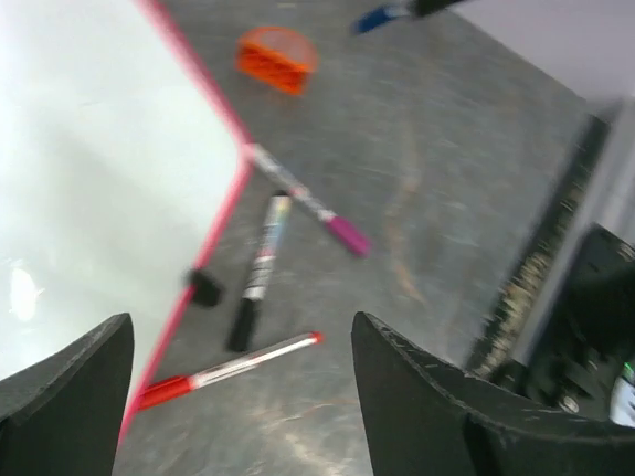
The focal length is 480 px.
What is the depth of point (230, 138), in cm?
36.2
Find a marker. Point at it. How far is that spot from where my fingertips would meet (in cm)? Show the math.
Where the fingertips would meet: pixel (243, 326), depth: about 14.9 cm
Marker: pixel (178, 385), depth: about 32.2 cm
Forward = object depth - fingertip depth = 32.2 - 14.9 = 17.3 cm
Right of the fingertips: about -4.6 cm
Down from the fingertips: about 6.2 cm
Straight-line distance = sqrt(forward^2 + right^2 + down^2) = sqrt(17.3^2 + (-4.6)^2 + 6.2^2) = 18.9 cm
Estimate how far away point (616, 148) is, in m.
0.508
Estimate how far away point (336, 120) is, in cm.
44.8
